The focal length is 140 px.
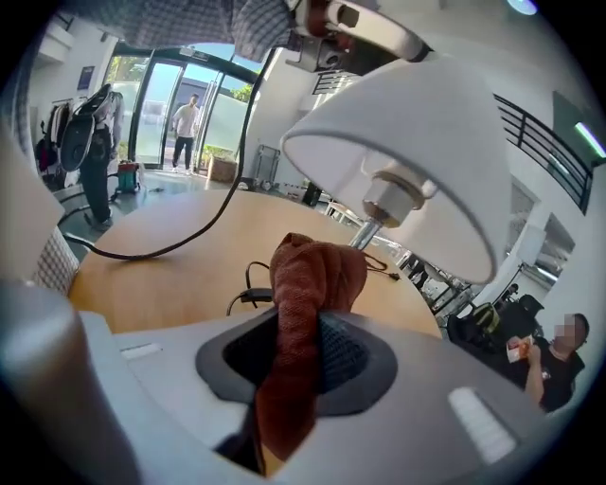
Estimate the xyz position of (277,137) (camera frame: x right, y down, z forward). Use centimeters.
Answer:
(-57.5, -250.8, 311.0)

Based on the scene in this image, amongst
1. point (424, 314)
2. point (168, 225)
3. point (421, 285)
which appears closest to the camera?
point (168, 225)

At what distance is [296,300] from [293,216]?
21.16 inches

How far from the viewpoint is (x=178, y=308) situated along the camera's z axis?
0.158m

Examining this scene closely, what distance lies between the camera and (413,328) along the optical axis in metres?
0.288

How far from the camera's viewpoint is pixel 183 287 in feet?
0.614

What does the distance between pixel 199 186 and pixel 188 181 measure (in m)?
0.320

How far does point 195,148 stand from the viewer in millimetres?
2504

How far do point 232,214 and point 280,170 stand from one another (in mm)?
3740

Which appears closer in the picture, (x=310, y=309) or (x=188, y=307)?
(x=310, y=309)

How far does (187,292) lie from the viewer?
0.609 feet

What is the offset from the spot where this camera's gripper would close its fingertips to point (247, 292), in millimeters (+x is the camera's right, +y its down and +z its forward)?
(-82, 37, 116)

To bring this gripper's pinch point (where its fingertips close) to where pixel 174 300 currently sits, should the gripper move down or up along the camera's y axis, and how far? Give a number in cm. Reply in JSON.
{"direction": "down", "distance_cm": 4.1}

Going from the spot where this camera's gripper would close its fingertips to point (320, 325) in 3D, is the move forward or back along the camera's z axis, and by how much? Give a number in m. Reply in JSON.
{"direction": "back", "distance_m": 0.021}

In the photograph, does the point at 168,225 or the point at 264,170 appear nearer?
the point at 168,225

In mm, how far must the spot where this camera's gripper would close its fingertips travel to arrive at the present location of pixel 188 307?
178

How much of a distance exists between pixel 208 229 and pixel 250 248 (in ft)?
0.408

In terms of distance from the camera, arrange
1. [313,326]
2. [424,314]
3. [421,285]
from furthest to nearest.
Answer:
[421,285] > [424,314] > [313,326]

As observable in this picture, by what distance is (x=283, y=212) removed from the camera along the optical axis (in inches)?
24.05

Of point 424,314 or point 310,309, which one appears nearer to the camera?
point 310,309

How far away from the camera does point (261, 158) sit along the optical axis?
3.221m

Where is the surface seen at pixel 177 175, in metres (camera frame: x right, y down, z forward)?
(-2.619, -1.333, 2.326)

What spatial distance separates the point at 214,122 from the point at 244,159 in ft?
3.671

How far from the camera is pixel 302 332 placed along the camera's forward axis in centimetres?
8.3

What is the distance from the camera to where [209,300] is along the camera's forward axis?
0.193m

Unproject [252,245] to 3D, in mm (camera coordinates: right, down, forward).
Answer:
(-122, 18, 347)

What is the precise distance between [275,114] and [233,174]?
1756mm
